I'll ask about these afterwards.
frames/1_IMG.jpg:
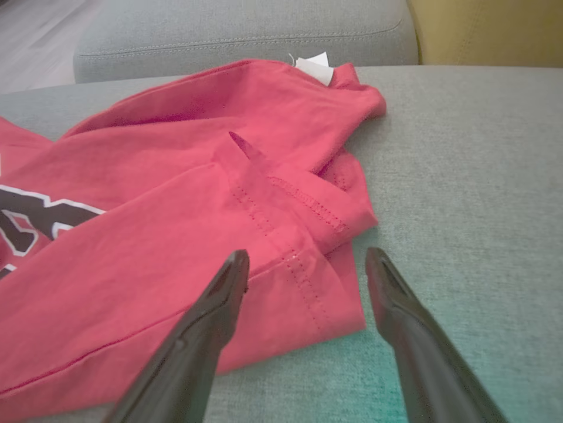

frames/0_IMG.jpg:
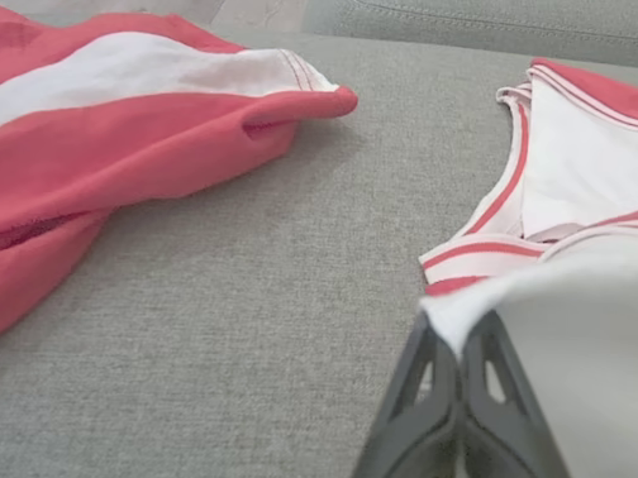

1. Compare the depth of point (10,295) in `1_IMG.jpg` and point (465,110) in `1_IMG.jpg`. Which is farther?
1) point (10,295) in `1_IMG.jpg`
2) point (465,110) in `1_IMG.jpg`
2)
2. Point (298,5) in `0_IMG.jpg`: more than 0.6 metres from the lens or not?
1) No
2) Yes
2)
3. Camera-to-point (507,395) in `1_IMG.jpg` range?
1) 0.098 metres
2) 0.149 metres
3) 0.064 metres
1)
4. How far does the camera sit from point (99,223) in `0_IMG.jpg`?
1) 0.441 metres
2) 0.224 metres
2)
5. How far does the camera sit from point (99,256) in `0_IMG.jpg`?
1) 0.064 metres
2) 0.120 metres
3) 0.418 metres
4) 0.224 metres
4)
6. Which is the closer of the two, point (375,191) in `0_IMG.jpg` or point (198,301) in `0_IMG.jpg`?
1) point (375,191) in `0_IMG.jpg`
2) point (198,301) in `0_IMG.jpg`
2)
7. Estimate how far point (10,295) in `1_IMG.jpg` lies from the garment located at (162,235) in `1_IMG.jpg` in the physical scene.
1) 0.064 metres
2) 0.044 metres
1)
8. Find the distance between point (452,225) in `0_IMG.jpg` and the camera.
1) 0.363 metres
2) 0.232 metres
2)
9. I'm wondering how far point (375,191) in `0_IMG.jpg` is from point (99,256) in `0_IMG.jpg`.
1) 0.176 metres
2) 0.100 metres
2)
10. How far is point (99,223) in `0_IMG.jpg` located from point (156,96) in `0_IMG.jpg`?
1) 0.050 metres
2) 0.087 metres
1)
